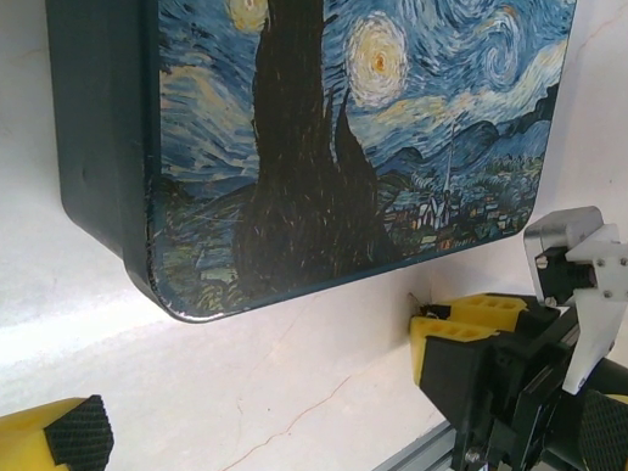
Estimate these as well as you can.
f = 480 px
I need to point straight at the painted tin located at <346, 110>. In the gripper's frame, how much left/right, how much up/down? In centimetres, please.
0.1 cm right, 5.0 cm up
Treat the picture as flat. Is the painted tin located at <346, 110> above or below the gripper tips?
above
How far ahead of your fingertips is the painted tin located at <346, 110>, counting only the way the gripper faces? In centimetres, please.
5.2 cm
